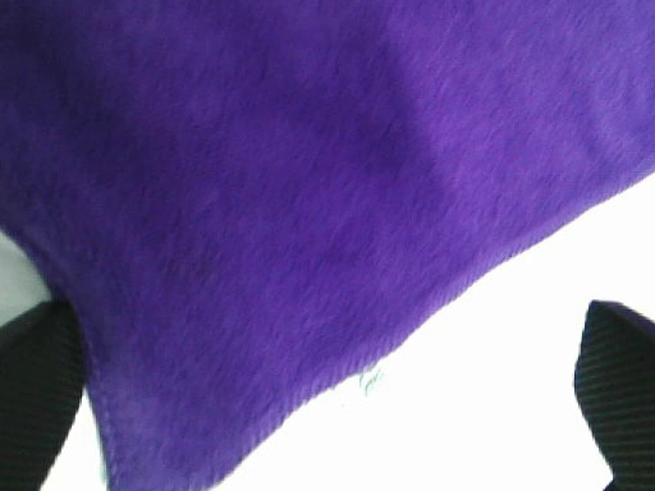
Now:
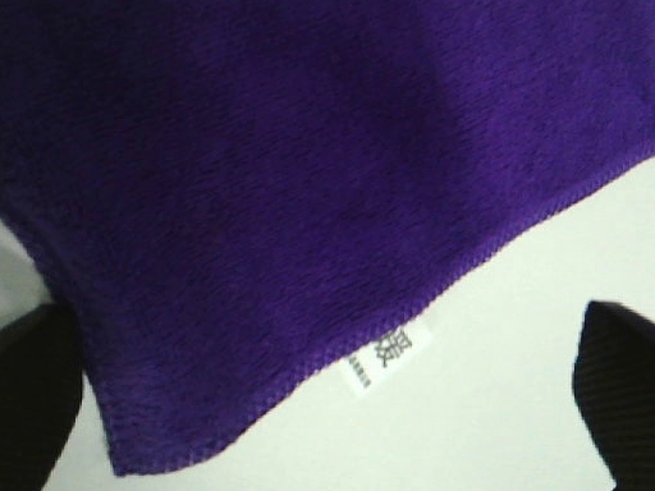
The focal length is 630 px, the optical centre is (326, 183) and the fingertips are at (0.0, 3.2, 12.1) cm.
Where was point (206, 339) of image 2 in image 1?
[205, 373]
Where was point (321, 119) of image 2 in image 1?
[307, 168]
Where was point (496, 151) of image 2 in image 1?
[463, 199]
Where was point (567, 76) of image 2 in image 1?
[522, 133]
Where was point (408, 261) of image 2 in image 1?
[388, 298]
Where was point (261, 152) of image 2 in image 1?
[252, 198]
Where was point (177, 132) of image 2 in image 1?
[176, 181]
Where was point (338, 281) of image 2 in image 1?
[323, 318]
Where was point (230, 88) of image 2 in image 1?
[224, 142]
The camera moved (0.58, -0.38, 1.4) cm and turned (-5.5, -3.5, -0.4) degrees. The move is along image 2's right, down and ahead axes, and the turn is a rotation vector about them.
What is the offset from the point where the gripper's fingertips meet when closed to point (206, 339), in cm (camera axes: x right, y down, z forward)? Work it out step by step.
Match in image 1: (205, 373)
Lens distortion: small
Without the rotation = (205, 373) rotated by (5.5, 3.5, 0.4) degrees = (246, 306)
Disparity in x = 246 - 206 = 40 px
Pixels from centre = 246 - 326 = -80 px
Depth = (focal length × move right - pixels from centre × move ahead) / disparity = (630 × 0.58 - (-80) × 1.4) / 40 = (365.4 - (-112)) / 40 = 477.4 / 40 = 11.9 cm
Right of the camera = (x - centre x) × depth / focal length = (206 - 326) × 11.9 / 630 = -2.3 cm
Down from the camera = (y - centre y) × depth / focal length = (339 - 183) × 11.9 / 630 = 2.9 cm
Offset = (right, down, depth) - fingertips = (-2.3, 2.9, 11.9) - (0.0, 3.2, 12.1) = (-2.3, -0.3, -0.2) cm
If I closed now, would that point be between the fingertips? maybe
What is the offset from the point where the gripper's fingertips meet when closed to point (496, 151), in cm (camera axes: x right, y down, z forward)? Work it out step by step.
Match in image 1: (463, 199)
Lens distortion: small
Without the rotation = (463, 199) rotated by (5.5, 3.5, 0.4) degrees = (504, 139)
Disparity in y = 139 - 151 = -12 px
Pixels from centre = 139 - 183 = -44 px
Depth = (focal length × move down - pixels from centre × move ahead) / disparity = (630 × (-0.38) - (-44) × 1.4) / (-12) = (-239.4 - (-61.6)) / (-12) = -177.8 / (-12) = 14.8 cm
Right of the camera = (x - centre x) × depth / focal length = (496 - 326) × 14.8 / 630 = 4.0 cm
Down from the camera = (y - centre y) × depth / focal length = (151 - 183) × 14.8 / 630 = -0.8 cm
Offset = (right, down, depth) - fingertips = (4.0, -0.8, 14.8) - (0.0, 3.2, 12.1) = (4.0, -4.0, 2.7) cm
If I closed now, would that point be between the fingertips? no
